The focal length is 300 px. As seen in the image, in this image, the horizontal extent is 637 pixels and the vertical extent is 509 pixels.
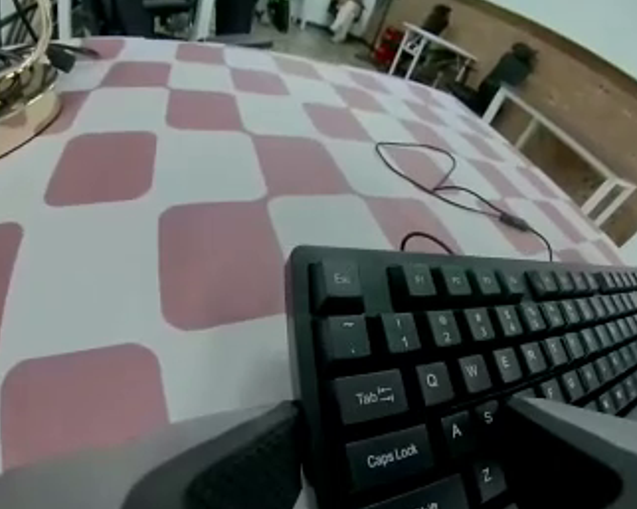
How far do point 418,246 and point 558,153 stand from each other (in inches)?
126.85

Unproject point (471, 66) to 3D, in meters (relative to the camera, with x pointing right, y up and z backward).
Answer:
(1.782, 2.412, -3.039)

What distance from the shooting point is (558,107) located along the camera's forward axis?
2158mm

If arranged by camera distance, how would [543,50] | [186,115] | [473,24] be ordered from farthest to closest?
1. [473,24]
2. [543,50]
3. [186,115]

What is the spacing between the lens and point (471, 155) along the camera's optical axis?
14.88 inches

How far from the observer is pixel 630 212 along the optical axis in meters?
1.708

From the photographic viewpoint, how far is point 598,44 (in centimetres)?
160.4

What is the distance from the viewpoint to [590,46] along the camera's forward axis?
5.507 ft

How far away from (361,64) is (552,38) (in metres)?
2.612

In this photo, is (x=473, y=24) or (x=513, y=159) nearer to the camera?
(x=513, y=159)

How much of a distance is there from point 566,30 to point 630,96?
3.180 feet

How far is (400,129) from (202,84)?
9.44 inches

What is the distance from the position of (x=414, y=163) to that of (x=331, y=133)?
9.4 cm

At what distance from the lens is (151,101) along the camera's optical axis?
264mm

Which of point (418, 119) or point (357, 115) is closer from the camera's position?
point (357, 115)

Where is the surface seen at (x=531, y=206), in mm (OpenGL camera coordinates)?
(272, 64, -321)

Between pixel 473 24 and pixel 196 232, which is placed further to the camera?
pixel 473 24

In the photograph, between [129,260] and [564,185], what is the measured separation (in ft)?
10.987

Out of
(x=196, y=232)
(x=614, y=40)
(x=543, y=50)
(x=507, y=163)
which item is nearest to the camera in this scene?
(x=196, y=232)

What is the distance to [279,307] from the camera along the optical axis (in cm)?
15.8

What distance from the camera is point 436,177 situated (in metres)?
0.297

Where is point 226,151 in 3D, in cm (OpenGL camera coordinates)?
(-7.4, 7.9, -23.6)

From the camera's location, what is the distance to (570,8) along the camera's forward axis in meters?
1.732
